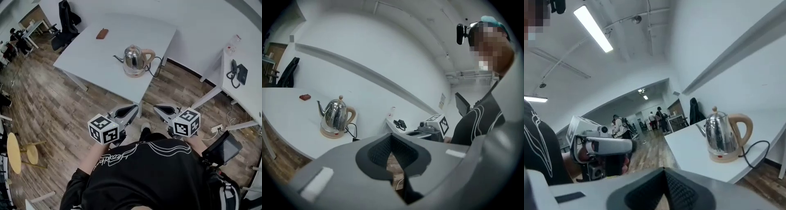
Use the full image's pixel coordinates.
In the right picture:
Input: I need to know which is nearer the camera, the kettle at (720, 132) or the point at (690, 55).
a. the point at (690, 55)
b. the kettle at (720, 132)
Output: b
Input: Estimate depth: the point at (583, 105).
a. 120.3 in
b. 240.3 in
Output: a
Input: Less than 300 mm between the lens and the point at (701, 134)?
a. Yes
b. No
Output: b
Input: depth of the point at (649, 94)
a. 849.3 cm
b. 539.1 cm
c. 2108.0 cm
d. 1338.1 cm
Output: b
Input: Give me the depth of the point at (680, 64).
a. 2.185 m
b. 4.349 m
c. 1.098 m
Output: a
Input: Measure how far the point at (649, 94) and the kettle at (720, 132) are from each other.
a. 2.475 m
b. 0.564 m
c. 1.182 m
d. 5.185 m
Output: d
